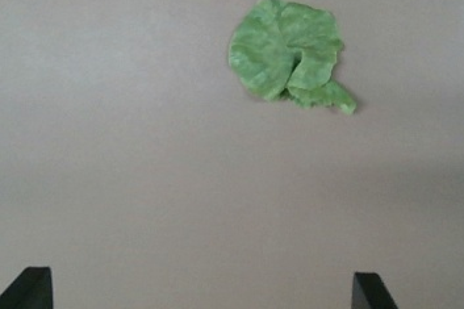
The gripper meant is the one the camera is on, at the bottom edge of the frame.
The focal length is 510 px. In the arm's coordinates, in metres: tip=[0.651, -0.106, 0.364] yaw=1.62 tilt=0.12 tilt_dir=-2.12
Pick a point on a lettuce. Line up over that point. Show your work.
Lettuce: pixel (291, 53)
Spot straight below the gripper: (262, 157)
Offset right in the picture ≈ 0.032 m
Offset up in the picture ≈ 0.106 m
Picture right, in the arm's axes = (cos(yaw), sin(yaw)) = (cos(1.62), sin(1.62)) = (-0.049, 0.999)
Picture up, in the arm's axes = (-sin(yaw), cos(yaw)) = (-0.999, -0.049)
Move = offset right × picture right + offset up × picture up = 0.032 × (-0.049, 0.999) + 0.106 × (-0.999, -0.049) = (-0.107, 0.027) m
Target = tip + move = (0.651, -0.106) + (-0.107, 0.027) = (0.544, -0.079) m
Distance to move = √((-0.107)² + 0.027²) = 0.110 m
Already lined up (within 0.02 m)? 0.110 ≥ 0.02, so no
